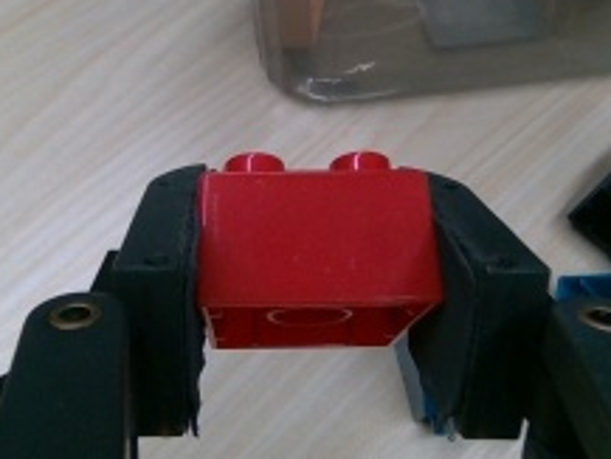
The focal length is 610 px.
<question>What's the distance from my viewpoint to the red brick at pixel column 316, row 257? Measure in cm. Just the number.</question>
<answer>8.6</answer>
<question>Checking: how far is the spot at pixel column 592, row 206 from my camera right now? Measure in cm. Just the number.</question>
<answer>22.3</answer>
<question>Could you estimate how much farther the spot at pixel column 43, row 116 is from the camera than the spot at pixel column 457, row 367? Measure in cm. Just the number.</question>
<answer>16.3</answer>
